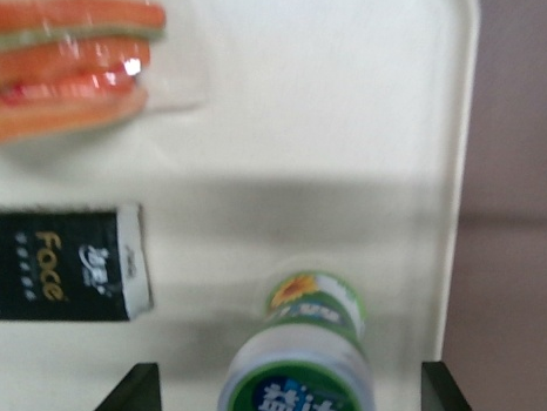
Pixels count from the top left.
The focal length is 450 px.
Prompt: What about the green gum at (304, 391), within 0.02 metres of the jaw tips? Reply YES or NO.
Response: YES

